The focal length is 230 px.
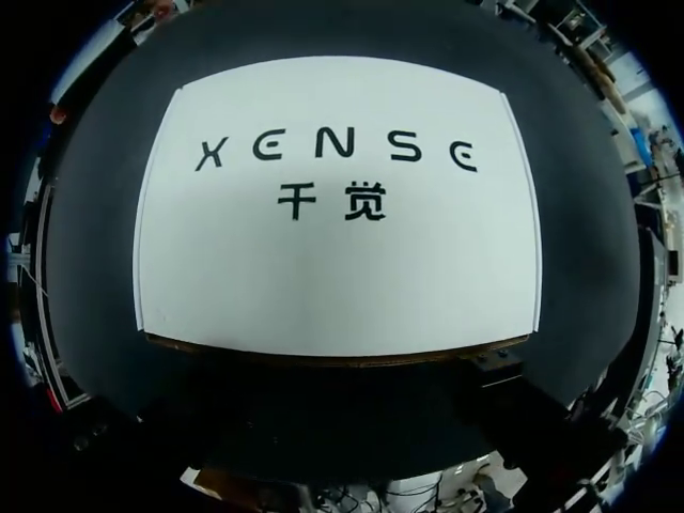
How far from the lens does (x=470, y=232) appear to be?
0.290ft
